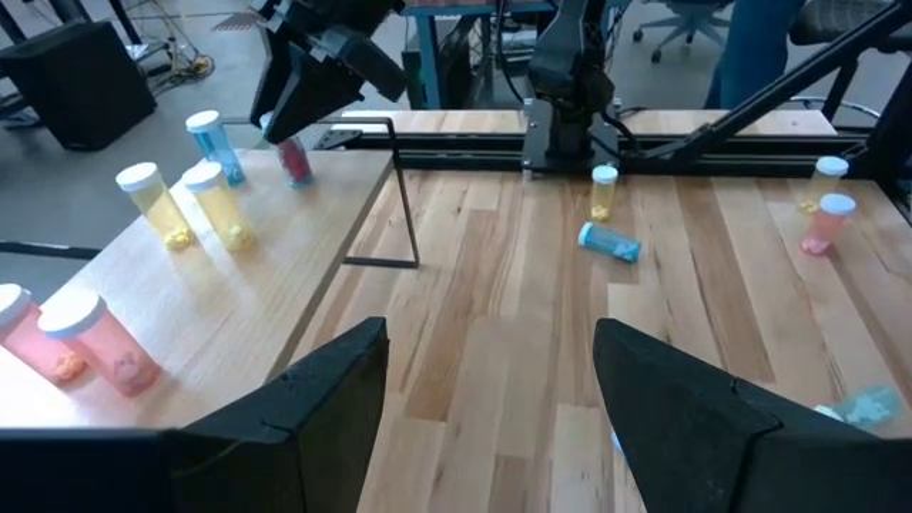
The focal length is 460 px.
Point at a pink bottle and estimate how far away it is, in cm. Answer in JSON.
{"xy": [77, 321], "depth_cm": 22.2}
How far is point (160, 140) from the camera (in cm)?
280.4
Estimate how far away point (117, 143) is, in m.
2.850
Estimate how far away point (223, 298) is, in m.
0.304
